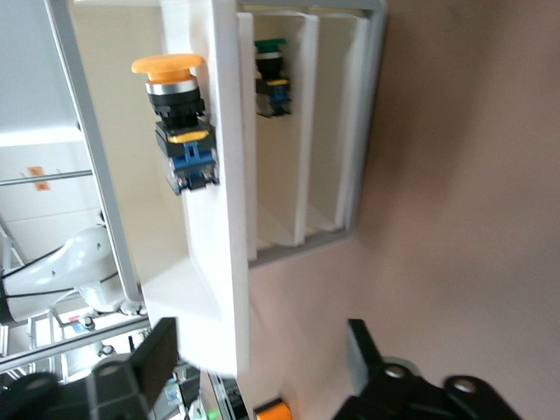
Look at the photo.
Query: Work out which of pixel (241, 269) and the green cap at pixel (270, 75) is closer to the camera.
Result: pixel (241, 269)
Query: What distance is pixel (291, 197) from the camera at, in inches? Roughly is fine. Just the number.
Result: 16
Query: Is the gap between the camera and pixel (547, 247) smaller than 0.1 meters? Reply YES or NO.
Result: NO
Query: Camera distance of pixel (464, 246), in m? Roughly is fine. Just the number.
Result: 0.31
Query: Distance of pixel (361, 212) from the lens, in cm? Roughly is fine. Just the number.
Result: 44
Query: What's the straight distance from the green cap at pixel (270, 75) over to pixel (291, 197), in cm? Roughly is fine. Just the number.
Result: 14
